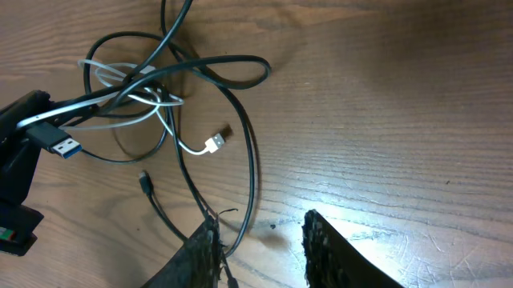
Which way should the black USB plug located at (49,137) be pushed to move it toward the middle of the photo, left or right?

right

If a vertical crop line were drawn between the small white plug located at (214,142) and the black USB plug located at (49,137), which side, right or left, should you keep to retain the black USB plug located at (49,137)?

left

